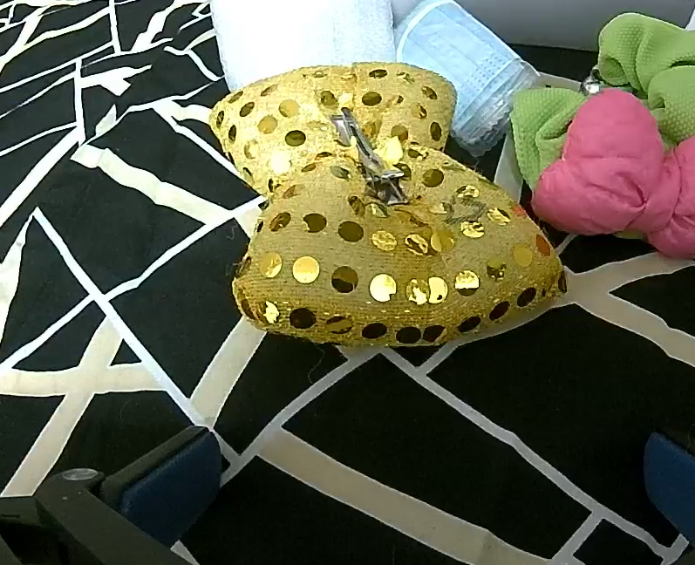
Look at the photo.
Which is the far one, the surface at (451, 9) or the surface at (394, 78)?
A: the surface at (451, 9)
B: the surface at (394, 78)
A

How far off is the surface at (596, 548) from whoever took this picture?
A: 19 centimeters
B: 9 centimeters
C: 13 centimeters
C

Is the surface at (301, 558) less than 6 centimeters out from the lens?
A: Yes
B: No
B

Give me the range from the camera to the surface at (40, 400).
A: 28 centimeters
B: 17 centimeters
B

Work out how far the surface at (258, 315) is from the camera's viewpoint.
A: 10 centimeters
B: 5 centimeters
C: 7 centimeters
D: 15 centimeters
D

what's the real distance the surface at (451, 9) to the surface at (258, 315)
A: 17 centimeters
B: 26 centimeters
A

